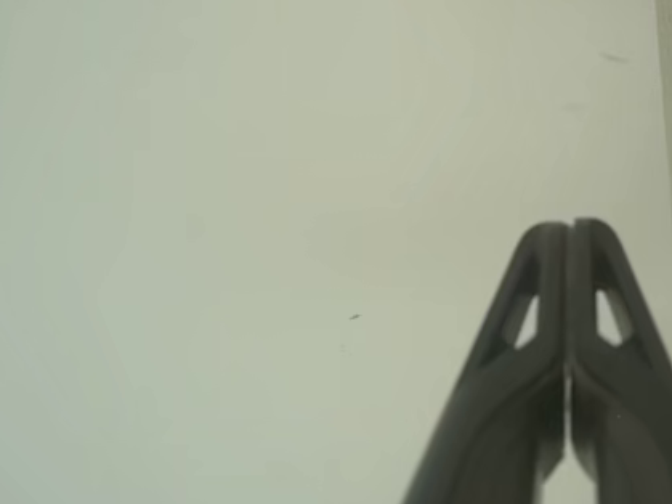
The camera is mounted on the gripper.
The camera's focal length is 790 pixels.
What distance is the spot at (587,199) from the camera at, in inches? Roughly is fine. 23
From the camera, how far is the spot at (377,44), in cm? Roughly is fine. 54
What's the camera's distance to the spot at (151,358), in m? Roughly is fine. 0.70
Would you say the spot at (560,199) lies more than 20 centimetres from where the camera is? yes
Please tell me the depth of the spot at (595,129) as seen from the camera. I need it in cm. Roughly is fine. 55
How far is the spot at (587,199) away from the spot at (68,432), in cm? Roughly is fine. 46
